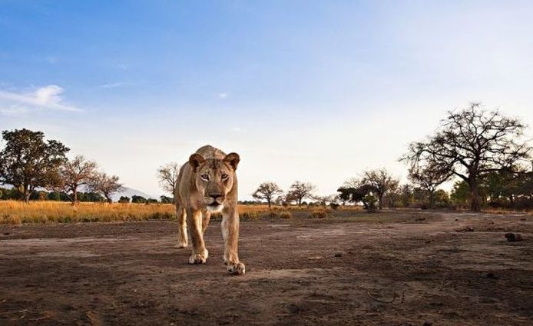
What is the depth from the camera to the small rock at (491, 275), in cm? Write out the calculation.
Edges: (482, 274), (498, 277)
Real span across the view ≈ 23.3 cm
Apparent span = √((498 − 482)² + (277 − 274)²) = 16 px
Focal length ≈ 410 px
Depth = focal length × real span / apparent span = 410 × 23.3 / 16 = 597.1 cm
